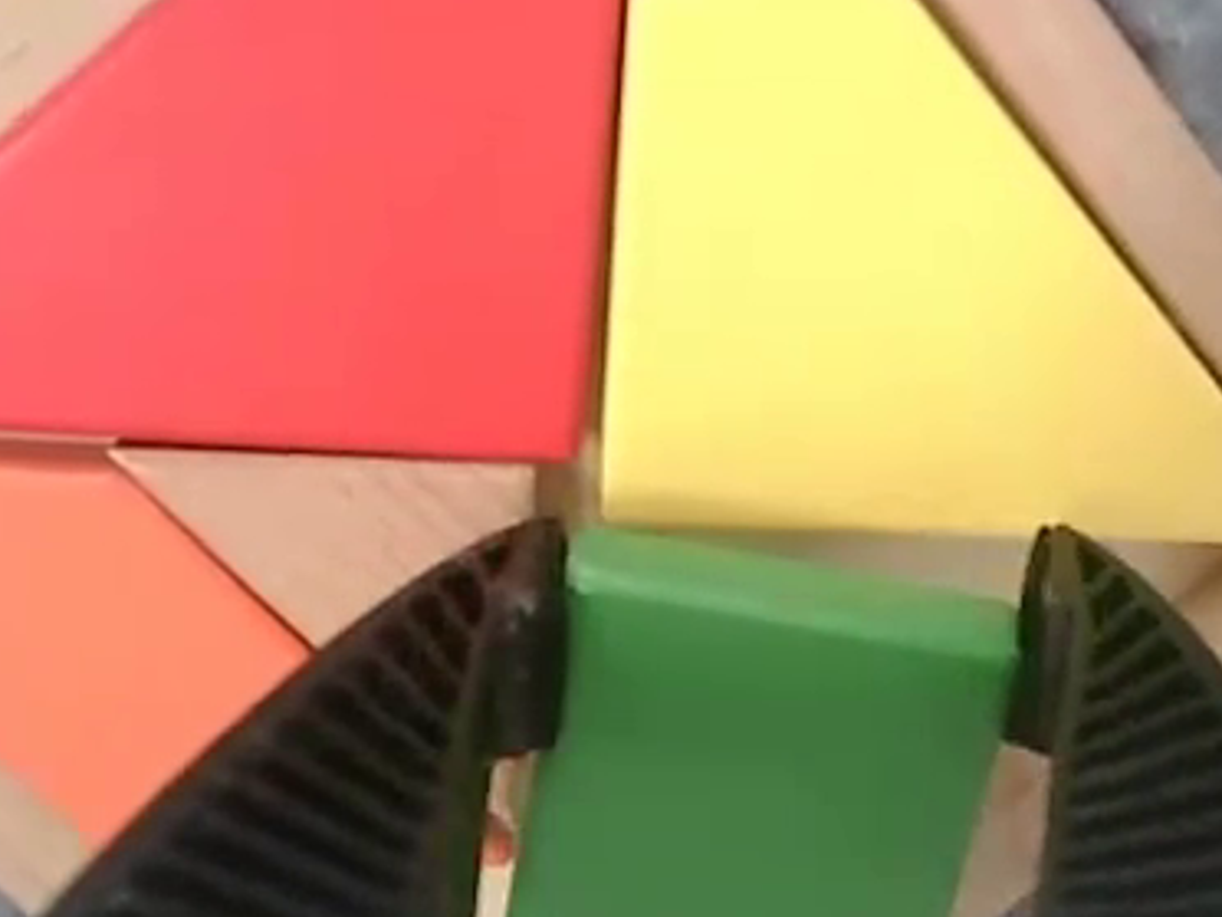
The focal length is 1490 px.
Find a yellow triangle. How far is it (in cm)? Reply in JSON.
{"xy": [842, 271], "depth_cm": 12.6}
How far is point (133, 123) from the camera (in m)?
0.116
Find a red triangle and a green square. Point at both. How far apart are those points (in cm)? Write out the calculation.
Red triangle: at (320, 172), depth ≈ 11.8 cm
Green square: at (760, 777), depth ≈ 11.9 cm
Gap in the image plane ≈ 6.0 cm
Depth gap = 11.9 - 11.8 = 0.1 cm
Straight-line distance = sqrt(gap in the image plane^2 + depth gap^2) = sqrt(6.0^2 + 0.1^2) = 6.0 cm
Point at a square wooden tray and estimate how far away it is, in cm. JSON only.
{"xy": [1023, 37], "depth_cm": 12.6}
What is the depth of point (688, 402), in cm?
12.7
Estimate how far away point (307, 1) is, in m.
0.116
